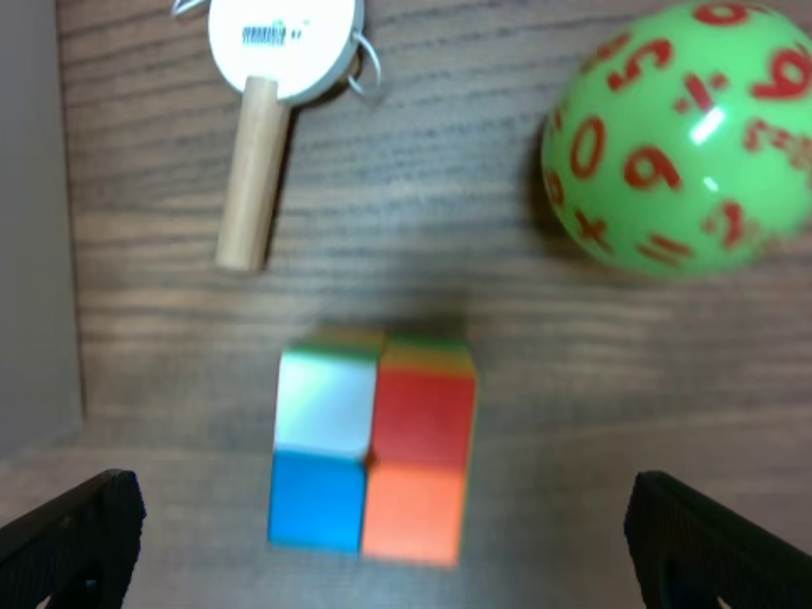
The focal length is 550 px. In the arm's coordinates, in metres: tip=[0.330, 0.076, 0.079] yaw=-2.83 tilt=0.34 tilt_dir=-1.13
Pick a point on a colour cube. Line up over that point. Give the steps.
Colour cube: at (374, 400)
Spot straight below the gripper: (383, 428)
Gap right in the image ≈ -0.002 m
Gap up in the image ≈ 0.007 m
Image right, in the arm's axes = (cos(yaw), sin(yaw)) = (cos(-2.83), sin(-2.83)) = (-0.952, -0.307)
Image up, in the arm's axes = (-sin(yaw), cos(yaw)) = (0.307, -0.952)
Move = gap right * image right + gap up * image up = -0.002 * (-0.952, -0.307) + 0.007 * (0.307, -0.952) = (0.004, -0.006) m
Goal = tip + move = (0.330, 0.076) + (0.004, -0.006) = (0.334, 0.070) m
Distance to move = sqrt(0.004^2 + (-0.006)^2) = 0.007 m
Already lined up (within 0.02 m)? 0.007 < 0.02, so yes
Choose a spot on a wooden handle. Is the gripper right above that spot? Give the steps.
Wooden handle: at (266, 115)
Spot straight below the gripper: (383, 428)
Gap right in the image ≈ -0.037 m
Gap up in the image ≈ 0.083 m
Image right, in the arm's axes = (cos(yaw), sin(yaw)) = (cos(-2.83), sin(-2.83)) = (-0.952, -0.307)
Image up, in the arm's axes = (-sin(yaw), cos(yaw)) = (0.307, -0.952)
Move = gap right * image right + gap up * image up = -0.037 * (-0.952, -0.307) + 0.083 * (0.307, -0.952) = (0.061, -0.068) m
Goal = tip + move = (0.330, 0.076) + (0.061, -0.068) = (0.391, 0.008) m
Distance to move = sqrt(0.061^2 + (-0.068)^2) = 0.091 m
Lined up (within 0.02 m)? 0.091 >= 0.02, so no
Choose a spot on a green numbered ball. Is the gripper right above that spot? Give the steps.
Green numbered ball: at (697, 119)
Spot straight below the gripper: (383, 428)
Gap right in the image ≈ 0.062 m
Gap up in the image ≈ 0.069 m
Image right, in the arm's axes = (cos(yaw), sin(yaw)) = (cos(-2.83), sin(-2.83)) = (-0.952, -0.307)
Image up, in the arm's axes = (-sin(yaw), cos(yaw)) = (0.307, -0.952)
Move = gap right * image right + gap up * image up = 0.062 * (-0.952, -0.307) + 0.069 * (0.307, -0.952) = (-0.038, -0.085) m
Goal = tip + move = (0.330, 0.076) + (-0.038, -0.085) = (0.292, -0.009) m
Distance to move = sqrt((-0.038)^2 + (-0.085)^2) = 0.093 m
Lined up (within 0.02 m)? 0.093 >= 0.02, so no
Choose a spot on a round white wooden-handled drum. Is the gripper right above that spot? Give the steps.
Round white wooden-handled drum: at (285, 41)
Spot straight below the gripper: (383, 428)
Gap right in the image ≈ -0.031 m
Gap up in the image ≈ 0.105 m
Image right, in the arm's axes = (cos(yaw), sin(yaw)) = (cos(-2.83), sin(-2.83)) = (-0.952, -0.307)
Image up, in the arm's axes = (-sin(yaw), cos(yaw)) = (0.307, -0.952)
Move = gap right * image right + gap up * image up = -0.031 * (-0.952, -0.307) + 0.105 * (0.307, -0.952) = (0.062, -0.090) m
Goal = tip + move = (0.330, 0.076) + (0.062, -0.090) = (0.392, -0.014) m
Distance to move = sqrt(0.062^2 + (-0.090)^2) = 0.109 m
Lined up (within 0.02 m)? 0.109 >= 0.02, so no
